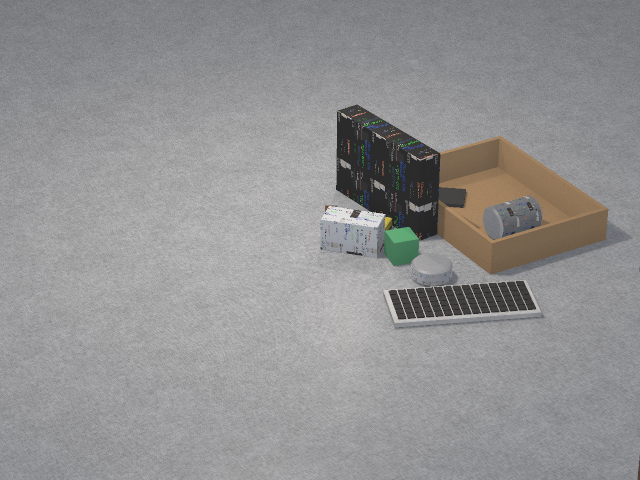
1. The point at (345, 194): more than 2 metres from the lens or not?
Yep.
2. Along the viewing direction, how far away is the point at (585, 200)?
4.76 metres.
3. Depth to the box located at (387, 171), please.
4.75 metres.
